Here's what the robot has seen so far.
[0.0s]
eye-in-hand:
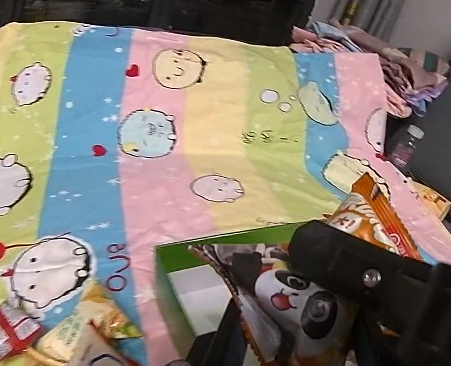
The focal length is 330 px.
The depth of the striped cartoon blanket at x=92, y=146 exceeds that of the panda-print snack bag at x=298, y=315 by 441 mm.
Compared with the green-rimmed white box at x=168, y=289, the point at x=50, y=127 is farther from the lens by 260 mm.
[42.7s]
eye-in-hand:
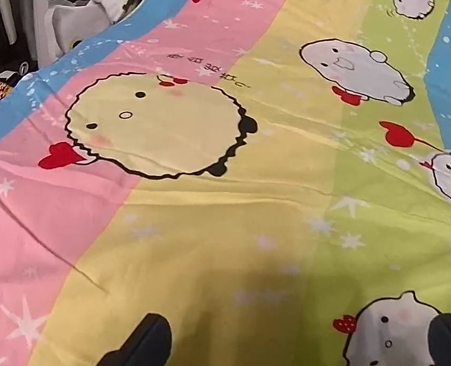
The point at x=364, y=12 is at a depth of 428 mm.
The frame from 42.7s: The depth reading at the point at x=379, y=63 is 422 mm.
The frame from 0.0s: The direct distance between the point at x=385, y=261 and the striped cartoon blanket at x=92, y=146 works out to 542 mm.
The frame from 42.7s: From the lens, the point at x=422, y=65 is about 428 mm away.
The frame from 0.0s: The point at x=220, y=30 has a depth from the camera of 1337 mm.
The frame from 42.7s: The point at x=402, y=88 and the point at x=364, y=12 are 153 mm apart.
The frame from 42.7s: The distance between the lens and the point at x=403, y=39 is 427 mm.
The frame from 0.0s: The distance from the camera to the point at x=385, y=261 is 76 mm.
